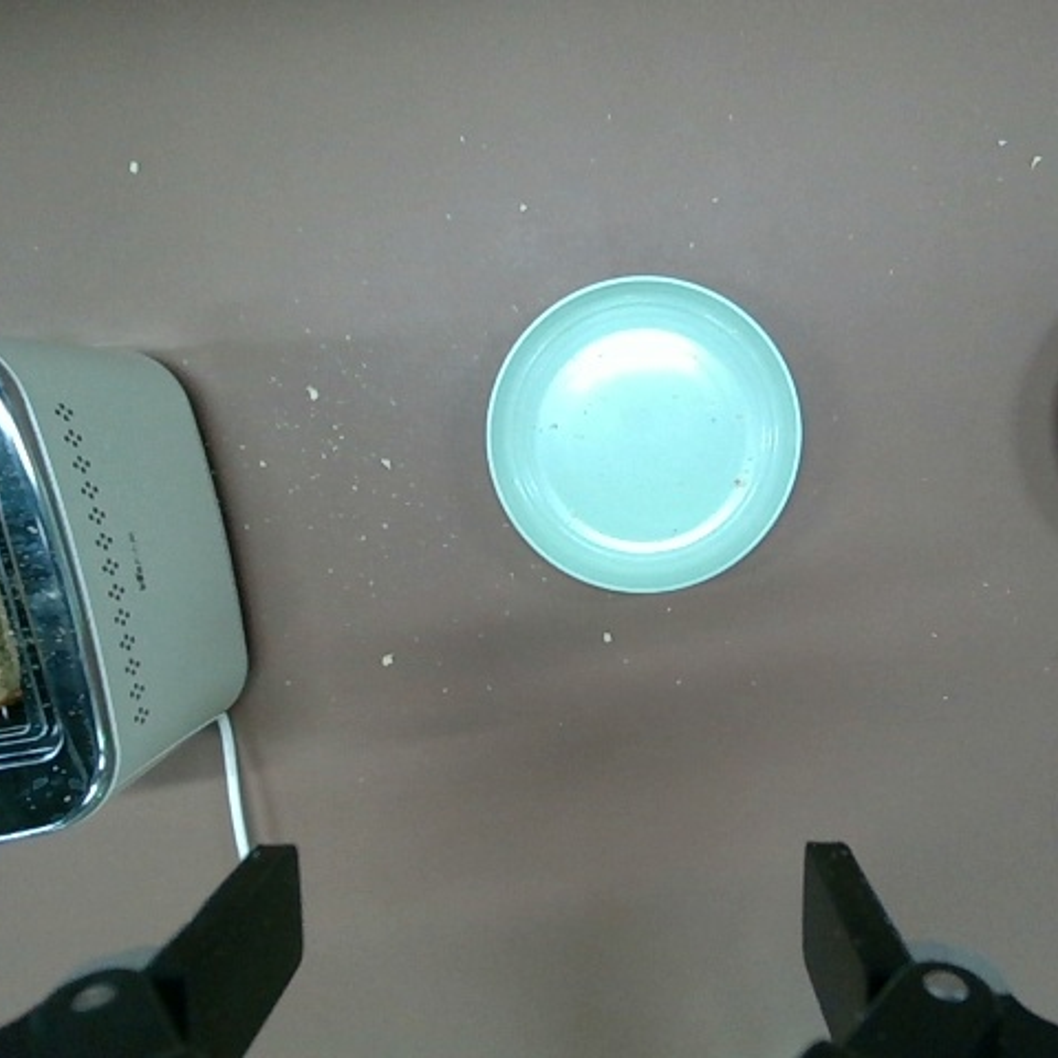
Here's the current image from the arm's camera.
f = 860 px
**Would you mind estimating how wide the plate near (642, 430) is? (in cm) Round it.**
20 cm

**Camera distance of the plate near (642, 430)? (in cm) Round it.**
55 cm

